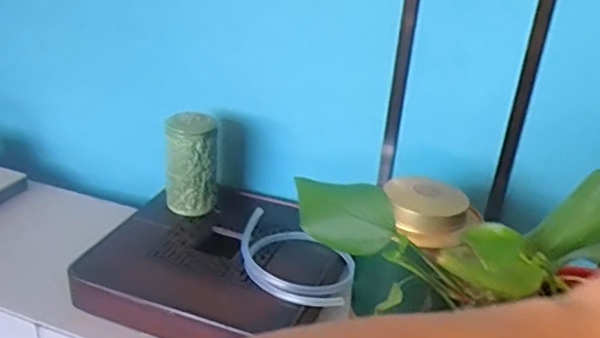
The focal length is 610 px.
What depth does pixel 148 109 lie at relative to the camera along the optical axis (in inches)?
62.63

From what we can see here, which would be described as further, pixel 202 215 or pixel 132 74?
pixel 132 74

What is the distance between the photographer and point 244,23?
5.425 ft

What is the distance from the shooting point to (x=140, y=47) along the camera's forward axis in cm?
149.0

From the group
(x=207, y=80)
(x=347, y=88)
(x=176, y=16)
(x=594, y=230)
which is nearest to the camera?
(x=594, y=230)

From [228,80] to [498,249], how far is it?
1391mm

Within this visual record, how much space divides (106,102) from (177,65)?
21.6cm

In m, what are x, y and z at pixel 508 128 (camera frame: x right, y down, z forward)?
(0.299, -0.057, 0.920)

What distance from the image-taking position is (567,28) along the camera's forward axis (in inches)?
33.74

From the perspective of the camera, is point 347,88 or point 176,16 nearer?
point 176,16

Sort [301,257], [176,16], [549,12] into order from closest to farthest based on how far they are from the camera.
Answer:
[549,12], [301,257], [176,16]

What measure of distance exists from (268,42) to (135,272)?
3.187 feet

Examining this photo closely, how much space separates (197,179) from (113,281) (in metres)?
0.224

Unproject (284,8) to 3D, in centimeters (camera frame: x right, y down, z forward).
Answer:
(-4.6, -44.0, 169.9)

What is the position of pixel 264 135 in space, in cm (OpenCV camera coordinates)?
(-7.0, -6.4, 116.8)

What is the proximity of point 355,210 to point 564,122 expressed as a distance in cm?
57.3

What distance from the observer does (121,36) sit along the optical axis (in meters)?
1.436

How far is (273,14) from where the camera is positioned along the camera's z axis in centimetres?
165.6

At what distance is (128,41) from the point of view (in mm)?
1457

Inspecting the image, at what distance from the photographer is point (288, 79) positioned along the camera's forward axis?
179.2cm

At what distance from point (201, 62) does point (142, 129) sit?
0.249 meters

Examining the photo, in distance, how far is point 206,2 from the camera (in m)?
1.569
